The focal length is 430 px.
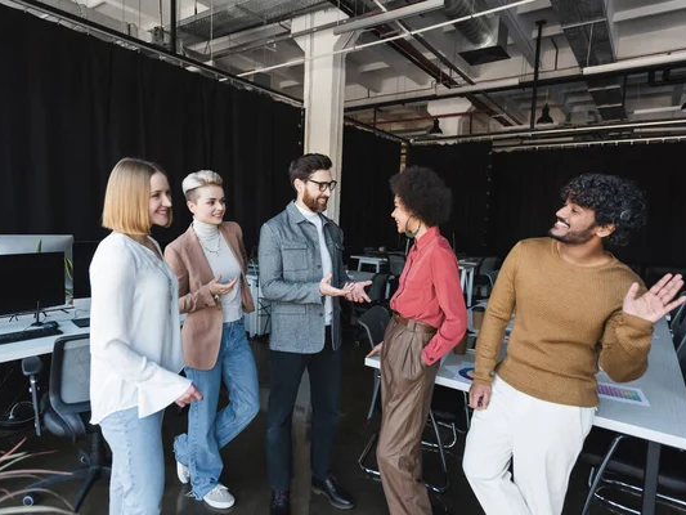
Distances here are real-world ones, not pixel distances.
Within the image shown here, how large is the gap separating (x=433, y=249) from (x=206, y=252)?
1073 mm

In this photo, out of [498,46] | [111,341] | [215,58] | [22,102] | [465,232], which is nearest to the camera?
[111,341]

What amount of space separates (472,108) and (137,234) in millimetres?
8331

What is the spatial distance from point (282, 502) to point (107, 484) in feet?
3.31

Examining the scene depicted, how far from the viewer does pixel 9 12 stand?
3525 mm

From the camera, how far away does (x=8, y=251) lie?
259 centimetres

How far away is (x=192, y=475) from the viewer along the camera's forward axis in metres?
2.12

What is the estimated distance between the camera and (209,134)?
17.8 ft

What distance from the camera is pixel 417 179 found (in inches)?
70.8

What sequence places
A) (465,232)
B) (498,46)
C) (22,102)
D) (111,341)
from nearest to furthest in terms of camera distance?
(111,341) → (22,102) → (498,46) → (465,232)

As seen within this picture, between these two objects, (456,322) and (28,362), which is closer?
(456,322)

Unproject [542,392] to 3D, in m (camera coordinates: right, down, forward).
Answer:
(0.69, 0.46, 1.50)

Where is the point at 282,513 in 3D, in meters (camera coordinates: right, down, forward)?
(-0.28, 1.20, 2.03)

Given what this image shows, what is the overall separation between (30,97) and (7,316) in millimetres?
2238

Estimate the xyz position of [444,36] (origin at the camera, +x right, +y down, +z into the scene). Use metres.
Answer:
(1.37, -2.99, 5.87)

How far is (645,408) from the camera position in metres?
1.73

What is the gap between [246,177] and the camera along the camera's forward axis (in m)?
5.97

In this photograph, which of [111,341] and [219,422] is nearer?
[111,341]

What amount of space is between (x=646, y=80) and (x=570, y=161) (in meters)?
2.68

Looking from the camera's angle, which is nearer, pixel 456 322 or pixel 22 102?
pixel 456 322

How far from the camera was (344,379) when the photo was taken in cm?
406

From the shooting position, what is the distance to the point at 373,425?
3.11 meters

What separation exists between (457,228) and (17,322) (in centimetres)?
888
